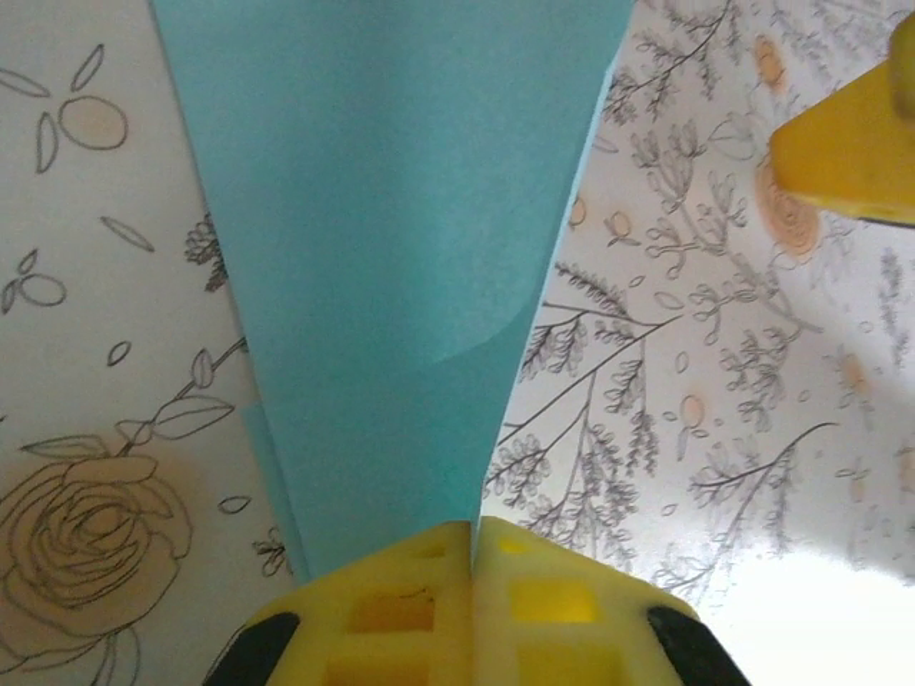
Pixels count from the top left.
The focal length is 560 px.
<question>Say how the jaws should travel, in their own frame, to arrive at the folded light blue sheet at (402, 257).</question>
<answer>Left 14 millimetres, then up 39 millimetres, then forward 38 millimetres</answer>
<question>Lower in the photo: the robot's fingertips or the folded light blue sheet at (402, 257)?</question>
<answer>The robot's fingertips</answer>
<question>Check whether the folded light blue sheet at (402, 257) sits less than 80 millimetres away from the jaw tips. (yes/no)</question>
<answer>Yes</answer>
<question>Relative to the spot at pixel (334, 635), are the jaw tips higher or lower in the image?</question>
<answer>Higher</answer>
